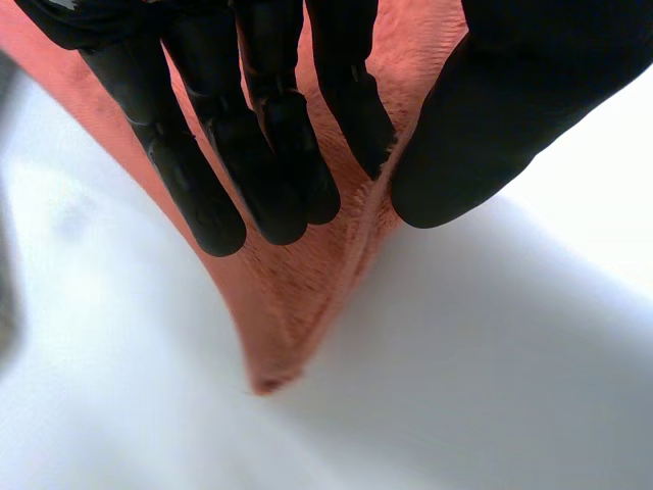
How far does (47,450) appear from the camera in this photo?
0.232 m

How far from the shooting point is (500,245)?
0.204m

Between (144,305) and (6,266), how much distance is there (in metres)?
0.102

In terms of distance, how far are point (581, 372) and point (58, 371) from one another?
0.286 metres

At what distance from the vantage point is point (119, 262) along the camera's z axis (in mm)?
243

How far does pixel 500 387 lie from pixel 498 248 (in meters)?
0.068

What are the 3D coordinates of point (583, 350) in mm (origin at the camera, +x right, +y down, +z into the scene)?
(122, 49, 190)

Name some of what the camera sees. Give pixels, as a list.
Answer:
- towel (297, 307)

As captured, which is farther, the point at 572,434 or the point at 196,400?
the point at 196,400

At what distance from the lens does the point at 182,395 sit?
223mm

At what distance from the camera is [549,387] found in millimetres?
190

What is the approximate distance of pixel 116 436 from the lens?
8.90 inches

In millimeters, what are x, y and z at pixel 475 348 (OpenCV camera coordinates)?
(74, 50, 198)

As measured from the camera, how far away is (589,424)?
0.607 ft

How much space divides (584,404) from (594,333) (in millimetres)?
34

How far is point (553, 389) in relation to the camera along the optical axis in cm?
19.0

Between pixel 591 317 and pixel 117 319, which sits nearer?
pixel 591 317
